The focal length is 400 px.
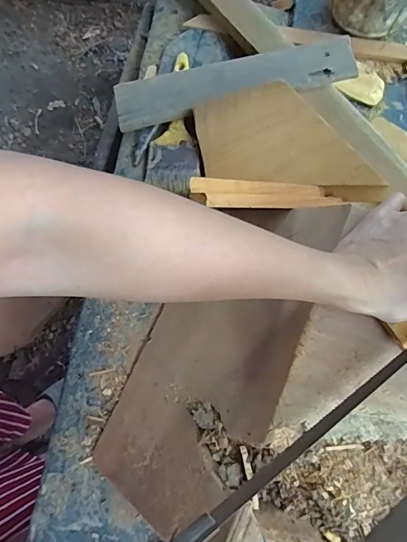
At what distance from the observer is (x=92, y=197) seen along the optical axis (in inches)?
7.31

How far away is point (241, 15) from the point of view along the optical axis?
559 millimetres

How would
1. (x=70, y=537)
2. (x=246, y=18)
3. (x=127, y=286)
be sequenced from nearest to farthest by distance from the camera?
(x=127, y=286)
(x=70, y=537)
(x=246, y=18)

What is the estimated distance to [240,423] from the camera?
0.334m

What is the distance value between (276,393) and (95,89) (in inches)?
51.72

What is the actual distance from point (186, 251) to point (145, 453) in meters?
0.263

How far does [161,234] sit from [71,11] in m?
1.517

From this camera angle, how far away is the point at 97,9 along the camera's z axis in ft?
4.465

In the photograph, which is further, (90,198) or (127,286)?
(127,286)

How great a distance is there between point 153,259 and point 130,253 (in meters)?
0.013

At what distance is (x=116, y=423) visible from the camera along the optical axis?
0.441 meters

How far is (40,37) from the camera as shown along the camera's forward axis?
1.367 metres

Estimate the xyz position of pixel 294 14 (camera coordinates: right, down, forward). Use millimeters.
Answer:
(144, -406, 619)

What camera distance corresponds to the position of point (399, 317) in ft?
0.987

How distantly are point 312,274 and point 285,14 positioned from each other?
0.554 metres

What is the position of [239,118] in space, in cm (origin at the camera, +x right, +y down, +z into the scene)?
(4.4, -18.5, 48.2)

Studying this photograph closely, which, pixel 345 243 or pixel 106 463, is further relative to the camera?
pixel 106 463

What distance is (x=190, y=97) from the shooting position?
523mm

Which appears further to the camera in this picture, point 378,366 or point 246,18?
point 246,18

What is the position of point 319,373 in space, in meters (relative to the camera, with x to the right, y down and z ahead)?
(0.092, 0.080, 0.319)

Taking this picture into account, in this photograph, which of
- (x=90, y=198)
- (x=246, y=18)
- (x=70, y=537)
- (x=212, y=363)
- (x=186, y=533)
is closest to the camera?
(x=90, y=198)

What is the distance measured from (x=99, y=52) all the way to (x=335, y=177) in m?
1.195

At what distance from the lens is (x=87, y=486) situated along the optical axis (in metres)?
0.445
